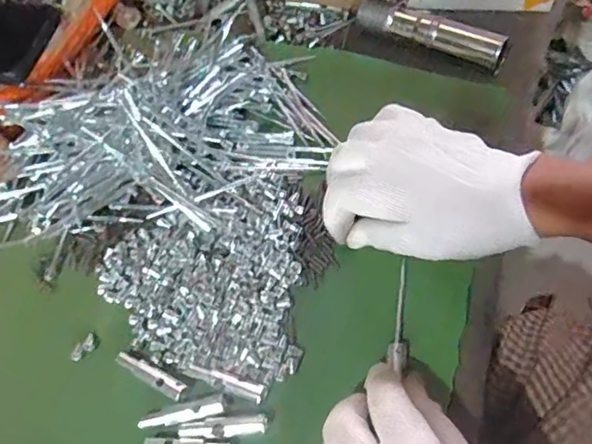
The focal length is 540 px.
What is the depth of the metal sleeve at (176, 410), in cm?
32.0
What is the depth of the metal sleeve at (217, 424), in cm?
31.6
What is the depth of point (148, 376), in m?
0.331
